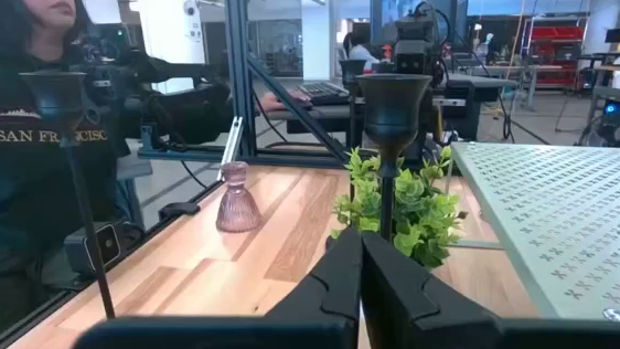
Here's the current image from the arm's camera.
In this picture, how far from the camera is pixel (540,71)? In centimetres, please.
383.5
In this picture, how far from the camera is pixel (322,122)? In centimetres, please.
99.3
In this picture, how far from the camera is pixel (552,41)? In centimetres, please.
373.7
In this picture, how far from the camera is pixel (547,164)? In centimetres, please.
33.5
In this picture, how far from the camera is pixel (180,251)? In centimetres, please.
45.8
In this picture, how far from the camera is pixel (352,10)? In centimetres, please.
365.6
